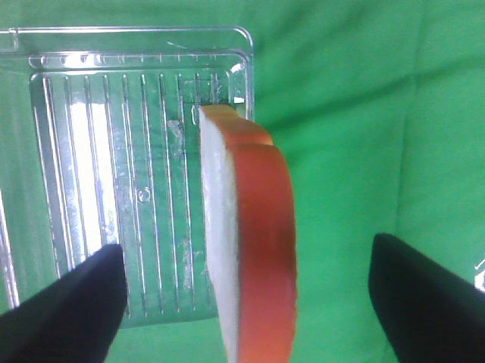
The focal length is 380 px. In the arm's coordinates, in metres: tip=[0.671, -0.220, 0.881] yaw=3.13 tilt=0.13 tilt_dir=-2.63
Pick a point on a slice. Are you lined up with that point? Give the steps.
Slice: at (248, 194)
Going straight down, the gripper lands at: (243, 266)
Gap right in the image ~ 0.002 m
Gap up in the image ~ 0.022 m
Image right, in the arm's axes = (cos(yaw), sin(yaw)) = (cos(3.13), sin(3.13)) = (-1.000, 0.012)
Image up, in the arm's axes = (-sin(yaw), cos(yaw)) = (-0.012, -1.000)
Move = gap right * image right + gap up * image up = 0.002 * (-1.000, 0.012) + 0.022 * (-0.012, -1.000) = (-0.002, -0.022) m
Goal = tip + move = (0.671, -0.220) + (-0.002, -0.022) = (0.669, -0.242) m
Length of the move = sqrt((-0.002)**2 + (-0.022)**2) = 0.022 m
Lined up (within 0.02 m)? 0.022 >= 0.02, so no
